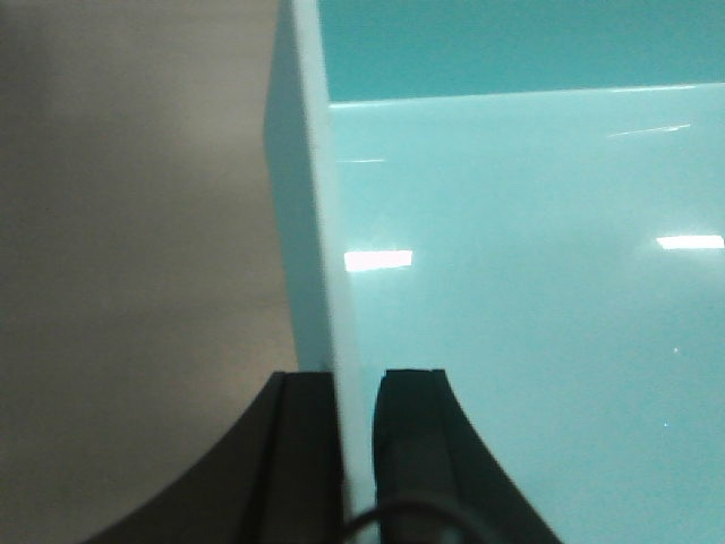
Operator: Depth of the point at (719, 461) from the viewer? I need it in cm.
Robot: 19.8cm.
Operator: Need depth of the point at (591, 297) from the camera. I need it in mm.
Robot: 210mm.
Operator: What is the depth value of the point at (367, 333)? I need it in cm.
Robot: 19.3cm.
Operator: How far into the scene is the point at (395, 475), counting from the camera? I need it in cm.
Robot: 7.5cm.
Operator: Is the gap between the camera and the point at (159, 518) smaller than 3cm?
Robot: No.
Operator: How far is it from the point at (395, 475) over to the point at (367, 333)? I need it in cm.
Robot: 11.8cm.
